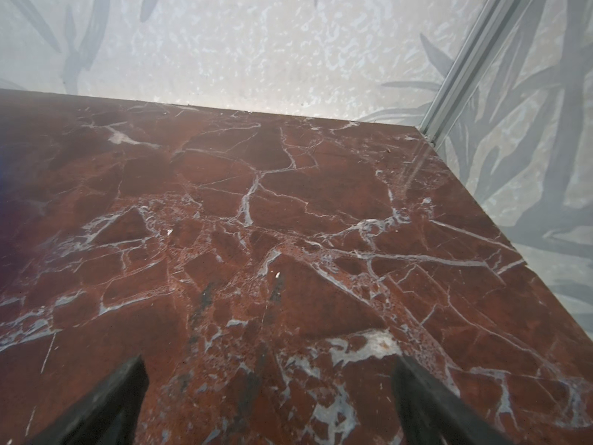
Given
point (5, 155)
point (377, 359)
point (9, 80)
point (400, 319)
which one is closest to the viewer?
point (377, 359)

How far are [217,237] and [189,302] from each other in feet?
0.20

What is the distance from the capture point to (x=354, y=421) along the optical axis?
150mm

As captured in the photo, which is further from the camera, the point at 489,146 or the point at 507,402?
the point at 489,146

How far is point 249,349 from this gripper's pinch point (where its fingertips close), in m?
0.08

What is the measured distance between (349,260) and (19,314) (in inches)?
9.64

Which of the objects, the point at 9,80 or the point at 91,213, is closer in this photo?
the point at 91,213

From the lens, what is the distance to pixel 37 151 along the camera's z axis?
24.3cm

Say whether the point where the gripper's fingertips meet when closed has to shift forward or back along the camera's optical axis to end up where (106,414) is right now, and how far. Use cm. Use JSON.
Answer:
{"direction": "back", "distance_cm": 2.8}

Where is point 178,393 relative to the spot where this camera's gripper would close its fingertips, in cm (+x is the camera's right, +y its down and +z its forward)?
(-5.7, 4.3, 4.5)

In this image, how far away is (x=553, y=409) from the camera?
7.13 inches

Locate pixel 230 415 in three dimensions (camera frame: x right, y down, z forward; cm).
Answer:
(-3.8, 10.2, 13.8)

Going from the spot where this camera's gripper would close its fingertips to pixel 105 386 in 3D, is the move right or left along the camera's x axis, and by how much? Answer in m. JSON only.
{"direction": "left", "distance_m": 0.046}

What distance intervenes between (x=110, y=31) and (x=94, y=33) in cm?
2.4

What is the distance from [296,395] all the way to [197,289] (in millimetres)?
95

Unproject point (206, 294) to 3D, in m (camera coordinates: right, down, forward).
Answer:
(-0.069, 0.051, 0.180)

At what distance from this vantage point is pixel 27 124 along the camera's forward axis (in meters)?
0.27

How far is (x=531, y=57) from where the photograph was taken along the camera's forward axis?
344 mm

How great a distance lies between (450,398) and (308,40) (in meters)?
0.42

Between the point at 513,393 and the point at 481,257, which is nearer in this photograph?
the point at 513,393

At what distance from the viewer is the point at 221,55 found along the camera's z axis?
1.194 ft

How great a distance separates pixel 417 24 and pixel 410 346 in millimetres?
404

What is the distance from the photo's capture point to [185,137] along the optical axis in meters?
0.31

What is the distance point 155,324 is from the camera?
0.521ft

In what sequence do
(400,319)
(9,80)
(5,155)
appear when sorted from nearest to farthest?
1. (400,319)
2. (5,155)
3. (9,80)

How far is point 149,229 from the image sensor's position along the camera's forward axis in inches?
8.16

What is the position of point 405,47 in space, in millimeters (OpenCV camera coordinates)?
(159, -245, 395)
